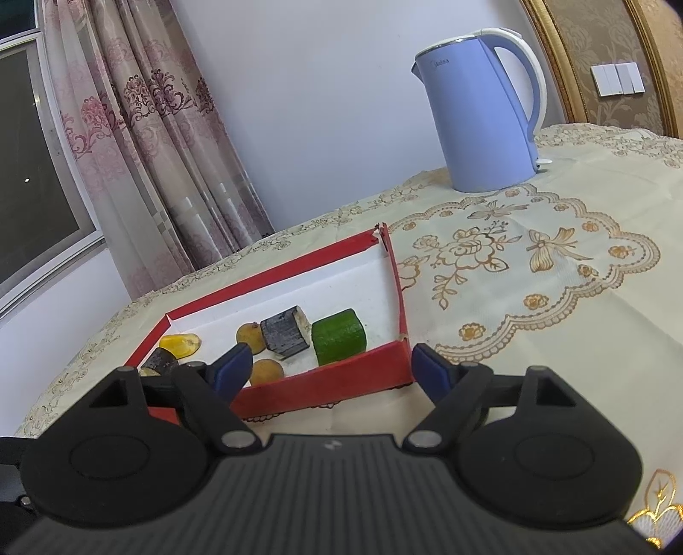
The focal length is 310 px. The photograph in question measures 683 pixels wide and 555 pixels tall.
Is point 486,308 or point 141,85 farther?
point 141,85

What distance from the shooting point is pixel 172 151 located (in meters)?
0.909

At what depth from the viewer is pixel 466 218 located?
0.356 m

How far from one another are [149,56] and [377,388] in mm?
1371

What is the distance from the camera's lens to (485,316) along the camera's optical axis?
0.203 m

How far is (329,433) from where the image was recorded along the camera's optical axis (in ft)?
0.564

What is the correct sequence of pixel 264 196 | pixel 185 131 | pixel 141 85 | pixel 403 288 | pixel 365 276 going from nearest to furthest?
pixel 403 288, pixel 365 276, pixel 141 85, pixel 185 131, pixel 264 196

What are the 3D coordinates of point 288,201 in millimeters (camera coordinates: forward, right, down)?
(1339, -183, -296)

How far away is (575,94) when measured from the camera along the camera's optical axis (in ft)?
1.845

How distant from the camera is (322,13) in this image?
0.864m

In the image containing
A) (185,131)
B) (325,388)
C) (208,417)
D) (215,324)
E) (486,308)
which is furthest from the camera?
(185,131)

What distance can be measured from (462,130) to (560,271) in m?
0.283

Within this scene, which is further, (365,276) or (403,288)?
(365,276)

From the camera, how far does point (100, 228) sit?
91.8 centimetres

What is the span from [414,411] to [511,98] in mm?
428

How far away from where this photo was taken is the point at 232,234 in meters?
1.159

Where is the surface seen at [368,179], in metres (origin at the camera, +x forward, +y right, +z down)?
(1.151, 0.140, -0.339)

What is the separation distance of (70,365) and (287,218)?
1.051 meters

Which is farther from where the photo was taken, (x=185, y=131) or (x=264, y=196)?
(x=264, y=196)

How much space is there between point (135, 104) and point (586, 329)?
119.1 centimetres

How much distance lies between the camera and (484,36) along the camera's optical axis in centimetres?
31.2

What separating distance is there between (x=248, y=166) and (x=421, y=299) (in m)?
1.262

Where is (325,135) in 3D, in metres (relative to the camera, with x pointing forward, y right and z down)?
(1.128, -0.021, -0.512)
